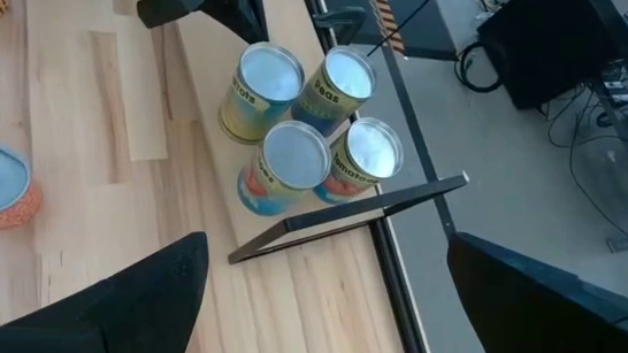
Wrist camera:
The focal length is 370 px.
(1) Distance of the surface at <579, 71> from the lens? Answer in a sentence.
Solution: Looking through the camera, the surface at <579, 71> is about 2.05 m away.
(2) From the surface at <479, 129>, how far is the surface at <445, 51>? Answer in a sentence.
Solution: The segment joining the surface at <479, 129> and the surface at <445, 51> has a length of 0.52 m.
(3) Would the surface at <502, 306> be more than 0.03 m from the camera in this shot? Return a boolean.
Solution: True
